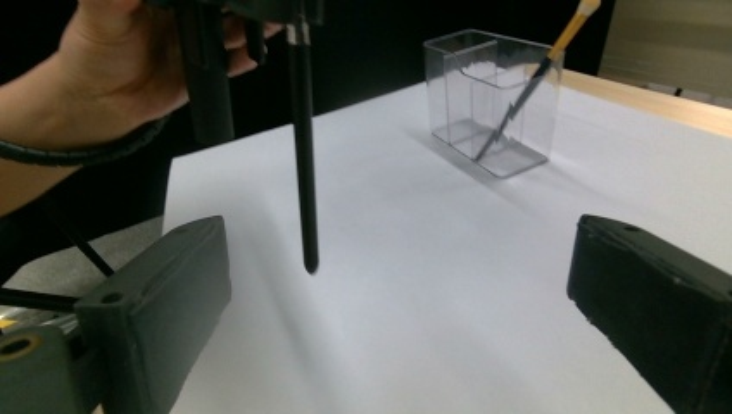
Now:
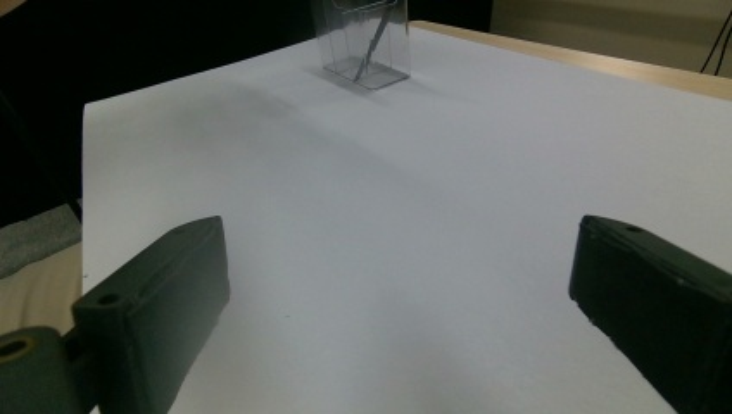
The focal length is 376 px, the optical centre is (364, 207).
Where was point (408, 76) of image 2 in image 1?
[546, 160]
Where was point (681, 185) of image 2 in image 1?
out of view
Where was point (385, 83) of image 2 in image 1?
[518, 169]
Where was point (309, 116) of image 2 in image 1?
[420, 212]
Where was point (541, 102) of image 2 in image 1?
out of view
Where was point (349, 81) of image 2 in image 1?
[468, 160]
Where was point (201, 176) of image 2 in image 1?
[287, 299]
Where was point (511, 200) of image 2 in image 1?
out of view
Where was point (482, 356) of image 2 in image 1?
out of view
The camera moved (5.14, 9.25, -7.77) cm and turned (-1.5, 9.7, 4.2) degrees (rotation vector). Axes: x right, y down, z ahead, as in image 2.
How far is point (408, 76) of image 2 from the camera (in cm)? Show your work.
In image 1: (546, 160)
Lens distortion: small
With the camera's turn undone = (546, 160) rotated by (1.5, -9.7, -4.2) degrees = (469, 143)
Disparity in y = 143 - 76 = 67 px
Pixels from centre = 143 - 207 = -64 px
Depth = (focal length * move down - pixels from centre * move ahead) / disparity = (376 * 9.25 - (-64) * (-7.77)) / 67 = (3478 - 497.28) / 67 = 2980.72 / 67 = 44.5 cm
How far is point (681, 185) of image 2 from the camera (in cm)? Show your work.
In image 1: out of view, so can't triangulate
Depth by eye ~ 24.3 cm
